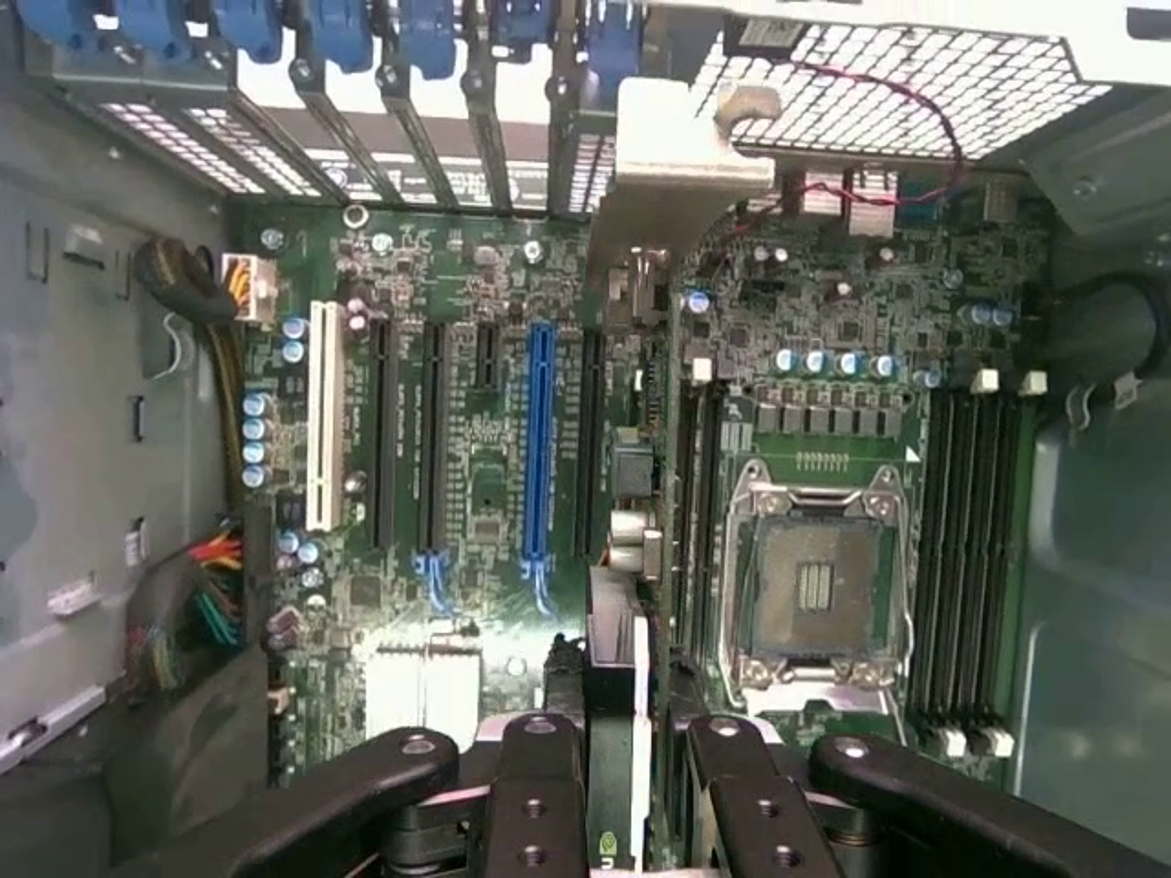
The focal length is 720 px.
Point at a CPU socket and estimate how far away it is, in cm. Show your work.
Pixel: (813, 586)
Edges: (806, 698), (818, 485)
Size in pixels = √((818 - 806)² + (698 - 485)²) = 213 px
Physical size ≈ 8.6 cm
Distance = focal length · physical size / size in pixels = 720 · 8.6 / 213 = 29.1 cm
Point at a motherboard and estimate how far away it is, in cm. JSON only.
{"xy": [476, 496], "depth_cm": 28.6}
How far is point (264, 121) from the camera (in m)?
0.19
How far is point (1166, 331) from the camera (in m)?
0.24
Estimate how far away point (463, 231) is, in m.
0.28
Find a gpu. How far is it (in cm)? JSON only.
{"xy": [619, 646], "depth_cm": 13.4}
